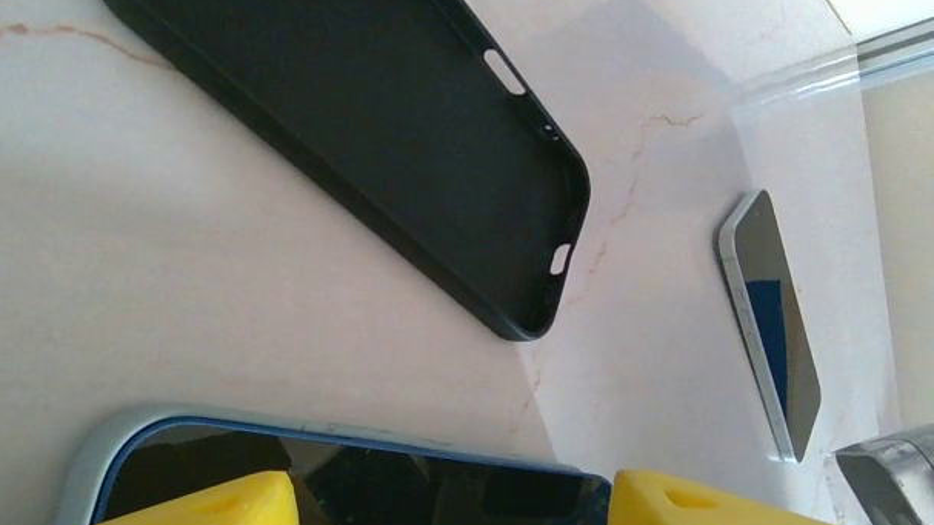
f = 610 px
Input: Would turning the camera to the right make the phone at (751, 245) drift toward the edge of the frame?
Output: No.
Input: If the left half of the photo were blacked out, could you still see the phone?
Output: Yes.
